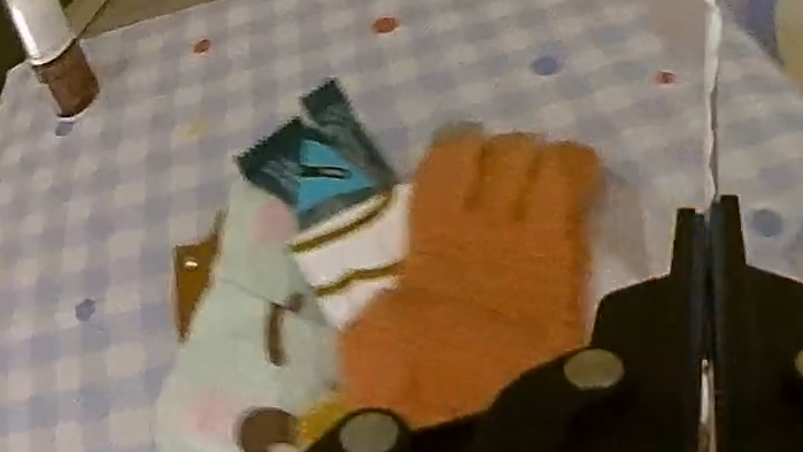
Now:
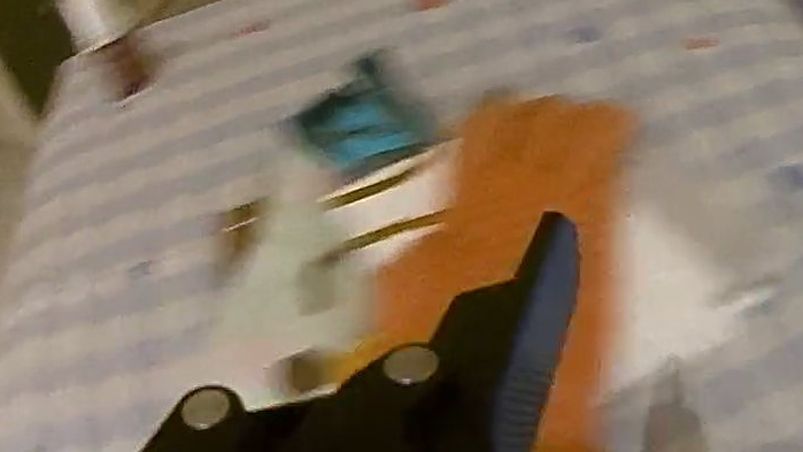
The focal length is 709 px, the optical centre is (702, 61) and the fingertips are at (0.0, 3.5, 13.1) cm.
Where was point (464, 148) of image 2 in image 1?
[425, 192]
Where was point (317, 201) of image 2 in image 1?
[274, 244]
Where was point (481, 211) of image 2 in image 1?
[446, 262]
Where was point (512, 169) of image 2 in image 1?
[475, 217]
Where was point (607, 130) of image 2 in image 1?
[571, 174]
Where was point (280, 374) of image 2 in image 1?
[238, 431]
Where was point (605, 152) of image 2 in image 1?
[570, 199]
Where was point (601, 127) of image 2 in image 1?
[565, 170]
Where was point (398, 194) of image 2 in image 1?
[359, 241]
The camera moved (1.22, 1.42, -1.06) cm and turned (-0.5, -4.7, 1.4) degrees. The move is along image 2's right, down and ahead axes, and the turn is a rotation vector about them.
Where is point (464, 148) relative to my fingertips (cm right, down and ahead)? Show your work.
In image 1: (425, 192)
Lens distortion: too large to triangulate
Depth by eye ≈ 26.1 cm
Right of the camera ≈ -9.1 cm
Down from the camera ≈ 3.4 cm
From the fingertips = (right, down, depth) − fingertips = (-9.1, 3.4, 26.1) − (0.0, 3.5, 13.1) = (-9.1, -0.1, 13.0) cm
Between the fingers? no
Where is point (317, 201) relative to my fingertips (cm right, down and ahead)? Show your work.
In image 1: (274, 244)
Lens distortion: too large to triangulate
Depth by eye ≈ 24.1 cm
Right of the camera ≈ -14.8 cm
Down from the camera ≈ 5.4 cm
From the fingertips = (right, down, depth) − fingertips = (-14.8, 5.4, 24.1) − (0.0, 3.5, 13.1) = (-14.8, 1.9, 11.0) cm
Between the fingers? no
